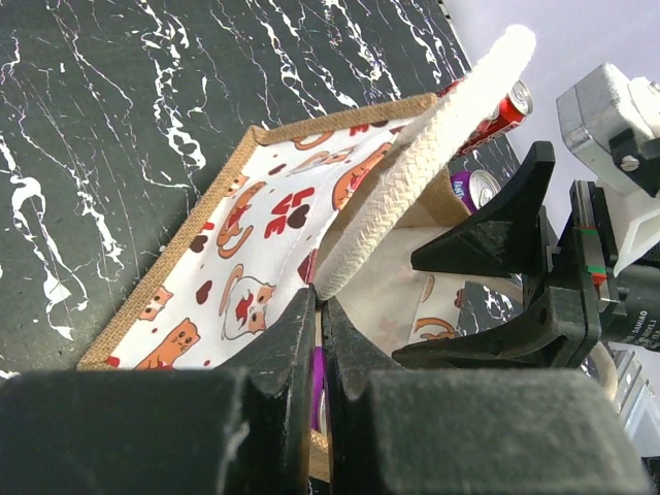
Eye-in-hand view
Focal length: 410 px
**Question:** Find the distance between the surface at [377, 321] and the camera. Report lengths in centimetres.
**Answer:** about 31.6 centimetres

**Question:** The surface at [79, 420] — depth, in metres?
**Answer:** about 0.031 metres

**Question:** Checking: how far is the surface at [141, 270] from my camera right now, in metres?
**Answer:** about 0.312 metres

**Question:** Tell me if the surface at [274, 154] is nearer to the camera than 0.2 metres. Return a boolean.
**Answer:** false

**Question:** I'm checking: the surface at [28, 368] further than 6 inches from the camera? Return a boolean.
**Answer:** true

